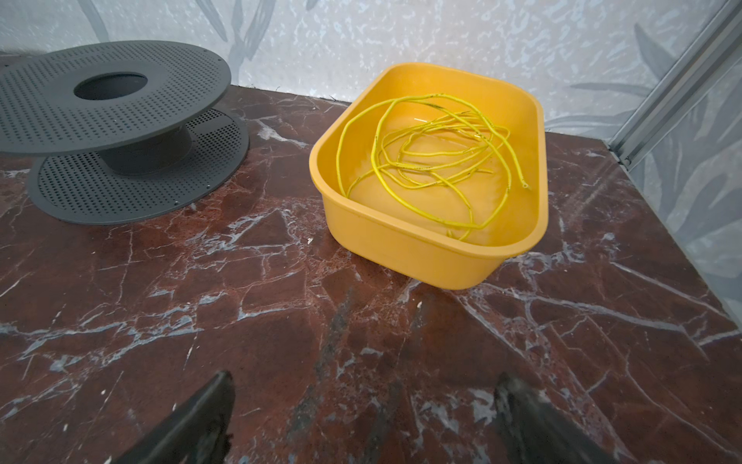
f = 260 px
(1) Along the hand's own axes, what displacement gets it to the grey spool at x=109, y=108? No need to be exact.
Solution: The TCP reaches the grey spool at x=109, y=108 after a tool-frame translation of 198 millimetres to the left, 77 millimetres up and 168 millimetres forward.
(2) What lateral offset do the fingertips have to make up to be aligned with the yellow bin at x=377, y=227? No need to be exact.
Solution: Roughly 12 millimetres to the right for the yellow bin.
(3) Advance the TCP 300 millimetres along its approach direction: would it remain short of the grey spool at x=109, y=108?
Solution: nope
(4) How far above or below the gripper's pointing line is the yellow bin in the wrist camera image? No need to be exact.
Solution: Approximately 15 millimetres up.
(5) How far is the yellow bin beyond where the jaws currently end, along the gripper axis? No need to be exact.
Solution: Roughly 89 millimetres.
